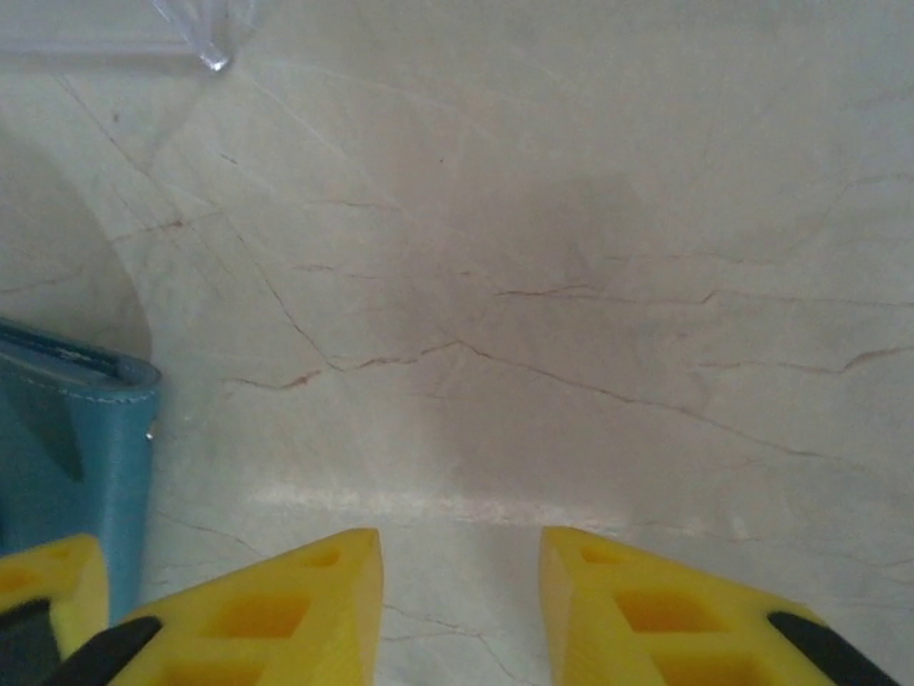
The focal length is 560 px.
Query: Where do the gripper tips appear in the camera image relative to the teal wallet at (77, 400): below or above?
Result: Below
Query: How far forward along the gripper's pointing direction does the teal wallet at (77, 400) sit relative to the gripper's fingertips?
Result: 5.2cm
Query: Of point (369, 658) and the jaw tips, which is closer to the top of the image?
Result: The jaw tips
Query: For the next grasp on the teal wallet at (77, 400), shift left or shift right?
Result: Left
